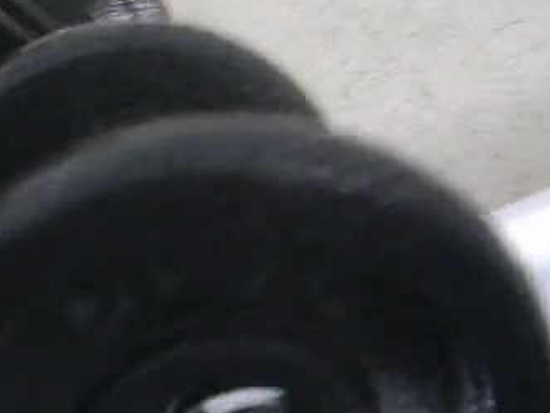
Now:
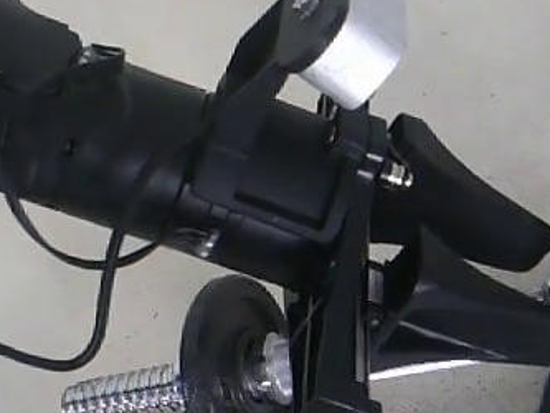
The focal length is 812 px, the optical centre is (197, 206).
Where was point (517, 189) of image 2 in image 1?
out of view
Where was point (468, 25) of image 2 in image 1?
out of view
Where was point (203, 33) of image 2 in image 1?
out of view
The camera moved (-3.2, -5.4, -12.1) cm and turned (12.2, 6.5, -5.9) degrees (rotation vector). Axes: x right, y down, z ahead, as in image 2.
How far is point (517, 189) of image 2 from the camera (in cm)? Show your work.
Match in image 1: out of view, so can't triangulate
Depth by eye ≈ 40.2 cm
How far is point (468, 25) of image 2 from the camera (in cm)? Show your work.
Match in image 1: out of view, so can't triangulate
Depth by eye ≈ 45.2 cm
